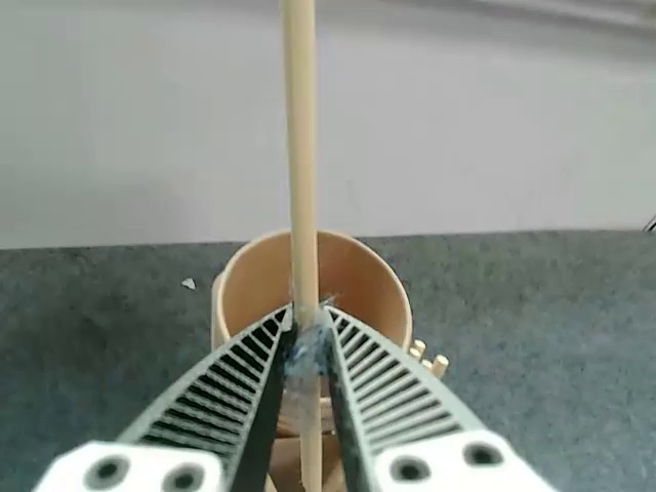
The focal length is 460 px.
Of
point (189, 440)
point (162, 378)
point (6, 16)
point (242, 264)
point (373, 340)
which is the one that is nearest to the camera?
point (189, 440)

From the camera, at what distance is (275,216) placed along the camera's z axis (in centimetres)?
42.1

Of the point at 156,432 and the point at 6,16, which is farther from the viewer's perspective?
the point at 6,16

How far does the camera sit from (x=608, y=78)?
0.40 metres

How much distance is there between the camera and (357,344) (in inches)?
4.48

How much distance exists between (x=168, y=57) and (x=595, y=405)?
1.367ft

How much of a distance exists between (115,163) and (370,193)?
0.21 m

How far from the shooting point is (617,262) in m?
0.52

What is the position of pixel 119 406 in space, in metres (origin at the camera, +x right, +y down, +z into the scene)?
(-0.138, 0.107, 0.307)

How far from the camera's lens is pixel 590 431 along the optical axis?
0.36 m

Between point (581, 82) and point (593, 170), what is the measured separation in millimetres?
122

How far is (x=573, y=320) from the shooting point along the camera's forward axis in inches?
17.48

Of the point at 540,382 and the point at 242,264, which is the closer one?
the point at 242,264

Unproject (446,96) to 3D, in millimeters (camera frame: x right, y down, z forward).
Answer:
(95, -119, 374)

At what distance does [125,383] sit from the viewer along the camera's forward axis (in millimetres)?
318

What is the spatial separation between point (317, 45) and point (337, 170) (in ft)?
0.36

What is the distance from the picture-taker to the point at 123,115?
12.65 inches

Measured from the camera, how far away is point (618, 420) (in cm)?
37.4

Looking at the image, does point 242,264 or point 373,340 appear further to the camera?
point 242,264

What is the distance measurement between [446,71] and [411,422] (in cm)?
32.7

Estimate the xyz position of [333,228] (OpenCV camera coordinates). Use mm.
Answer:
(5, -16, 449)

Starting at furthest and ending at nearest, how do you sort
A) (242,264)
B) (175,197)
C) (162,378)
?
(175,197) → (162,378) → (242,264)

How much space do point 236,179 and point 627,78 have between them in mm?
353
